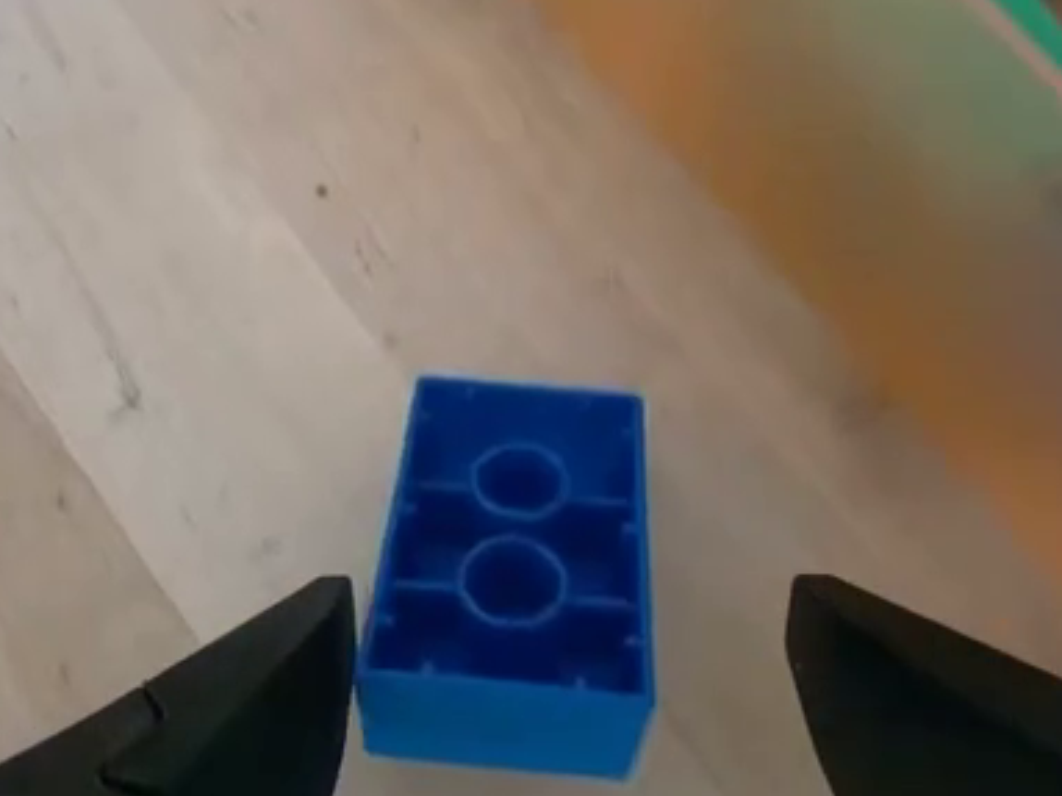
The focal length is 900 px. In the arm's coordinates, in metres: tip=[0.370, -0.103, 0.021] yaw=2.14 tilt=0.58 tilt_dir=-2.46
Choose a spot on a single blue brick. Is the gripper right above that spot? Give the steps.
Single blue brick: pixel (508, 578)
Going straight down, the gripper lands at: (570, 608)
Offset right in the image ~ -0.006 m
Offset up in the image ~ 0.003 m
Image right, in the arm's axes = (cos(yaw), sin(yaw)) = (cos(2.14), sin(2.14)) = (-0.539, 0.842)
Image up, in the arm's axes = (-sin(yaw), cos(yaw)) = (-0.842, -0.539)
Move = offset right * image right + offset up * image up = -0.006 * (-0.539, 0.842) + 0.003 * (-0.842, -0.539) = (0.001, -0.007) m
New position = tip + move = (0.370, -0.103) + (0.001, -0.007) = (0.371, -0.110) m
Length of the move = sqrt(0.001**2 + (-0.007)**2) = 0.007 m
Lined up (within 0.02 m)? 0.007 < 0.02, so yes
